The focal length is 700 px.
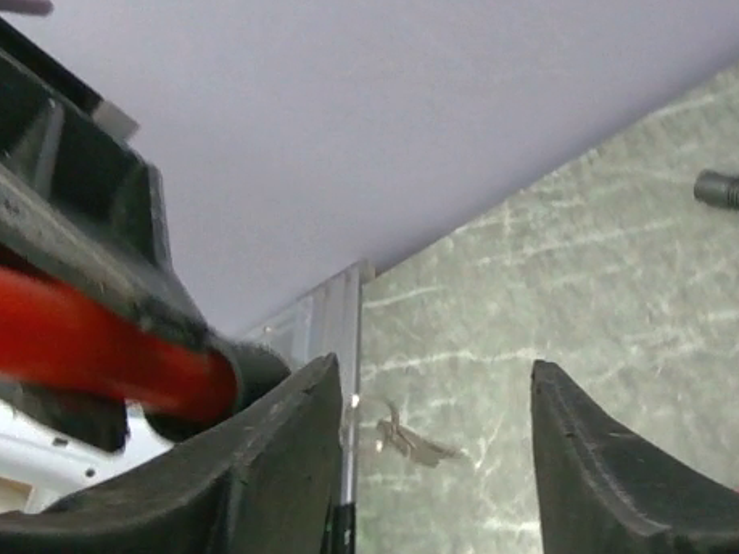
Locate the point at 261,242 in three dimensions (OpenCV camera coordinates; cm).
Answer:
(-10.9, -3.6, 74.9)

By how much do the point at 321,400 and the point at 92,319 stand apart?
43 mm

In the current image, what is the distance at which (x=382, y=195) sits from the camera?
2.289 feet

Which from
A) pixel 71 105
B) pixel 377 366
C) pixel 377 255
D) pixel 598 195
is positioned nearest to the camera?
pixel 71 105

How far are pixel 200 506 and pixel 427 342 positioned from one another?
1.815ft

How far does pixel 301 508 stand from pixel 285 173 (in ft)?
1.94

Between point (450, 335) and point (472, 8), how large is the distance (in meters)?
0.27

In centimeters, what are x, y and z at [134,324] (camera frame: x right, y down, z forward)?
(-3.3, 0.7, 10.5)

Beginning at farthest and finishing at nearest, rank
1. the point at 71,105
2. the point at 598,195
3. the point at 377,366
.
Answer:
the point at 377,366, the point at 598,195, the point at 71,105

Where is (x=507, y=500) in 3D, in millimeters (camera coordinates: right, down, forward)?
(96, 153, 469)

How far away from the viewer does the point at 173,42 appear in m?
0.60

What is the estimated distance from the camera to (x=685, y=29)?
1.846ft

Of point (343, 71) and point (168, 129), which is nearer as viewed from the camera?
point (343, 71)

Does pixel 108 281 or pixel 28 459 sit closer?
pixel 108 281

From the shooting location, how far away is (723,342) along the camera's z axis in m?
0.42

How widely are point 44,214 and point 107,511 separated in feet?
0.18

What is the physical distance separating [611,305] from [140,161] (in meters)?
0.41

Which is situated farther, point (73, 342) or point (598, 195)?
point (598, 195)

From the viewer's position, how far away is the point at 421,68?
601mm

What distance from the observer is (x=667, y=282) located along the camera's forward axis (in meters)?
0.48

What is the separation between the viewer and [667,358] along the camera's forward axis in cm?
44.5

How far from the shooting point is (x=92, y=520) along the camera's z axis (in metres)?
0.07

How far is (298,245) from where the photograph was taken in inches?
29.50
